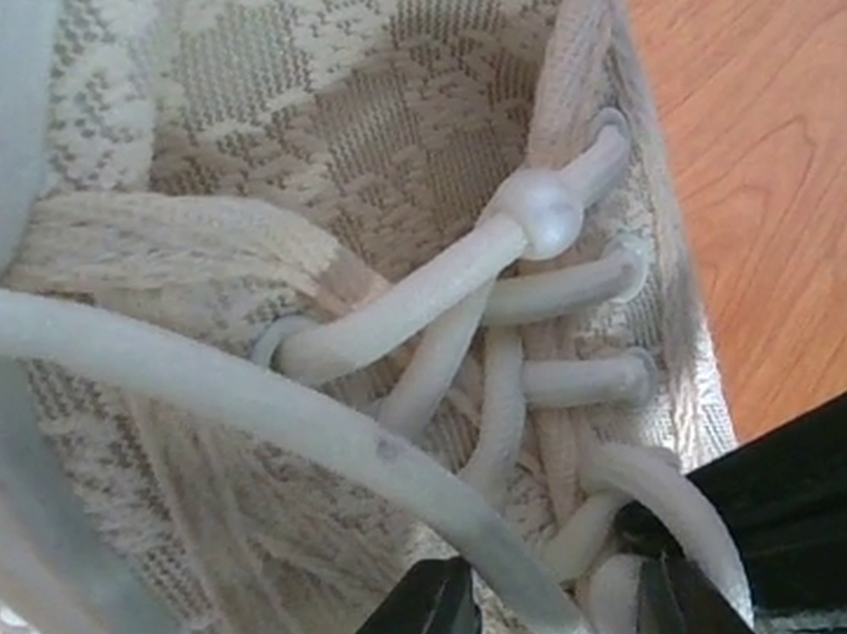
(1) Which way, rightward or leftward in the camera's view, must the shoe be slid to knock into the white bead @ x=532, y=197?
Solution: rightward
(2) Moving the center of a region of interest from the white bead @ x=532, y=197 over to the shoe, is the horizontal move to the left or right?
Solution: left
